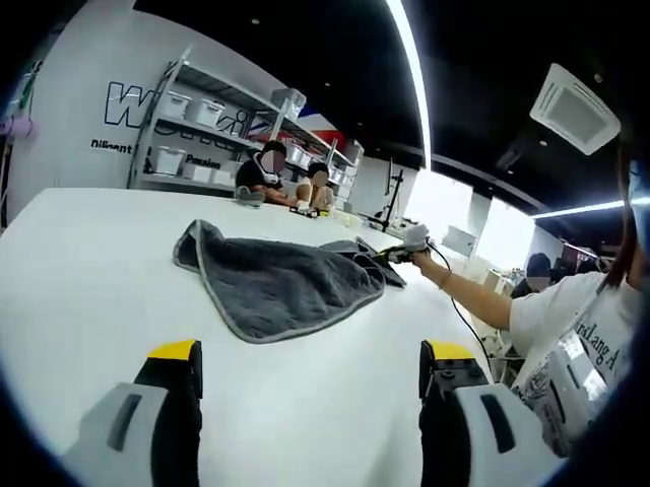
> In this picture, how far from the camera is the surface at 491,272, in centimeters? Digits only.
383.0
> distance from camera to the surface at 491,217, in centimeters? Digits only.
456.1
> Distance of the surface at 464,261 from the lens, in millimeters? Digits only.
4946
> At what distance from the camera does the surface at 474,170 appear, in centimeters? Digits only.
411.5
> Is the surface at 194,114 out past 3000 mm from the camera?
No.
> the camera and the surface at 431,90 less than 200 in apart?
Yes.
